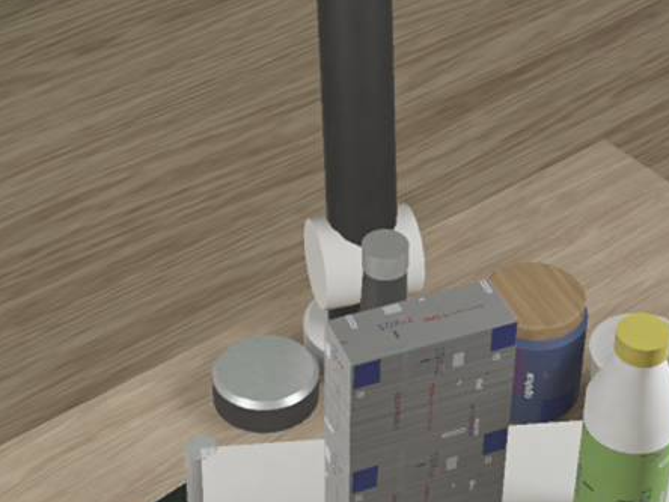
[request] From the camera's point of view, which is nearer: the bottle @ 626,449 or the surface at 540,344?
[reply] The bottle @ 626,449.
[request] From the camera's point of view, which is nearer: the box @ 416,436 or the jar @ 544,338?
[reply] The box.
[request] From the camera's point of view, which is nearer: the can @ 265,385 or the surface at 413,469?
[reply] The surface at 413,469.
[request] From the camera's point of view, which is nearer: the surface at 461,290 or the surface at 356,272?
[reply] The surface at 461,290.
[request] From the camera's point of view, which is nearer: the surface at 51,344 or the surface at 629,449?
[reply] The surface at 629,449.
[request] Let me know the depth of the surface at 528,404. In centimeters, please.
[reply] 140 centimetres.
